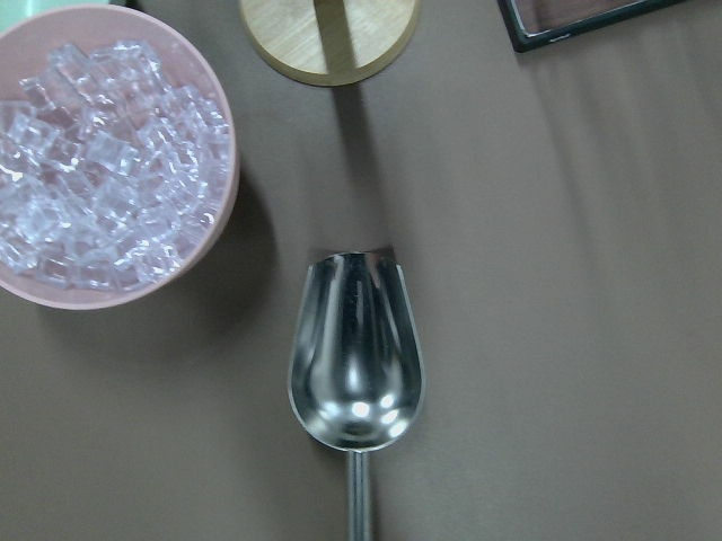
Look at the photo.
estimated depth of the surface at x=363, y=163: 42.1 centimeters
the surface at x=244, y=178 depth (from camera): 42.5 centimeters
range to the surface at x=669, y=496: 39.9 centimeters
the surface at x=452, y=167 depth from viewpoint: 41.8 centimeters
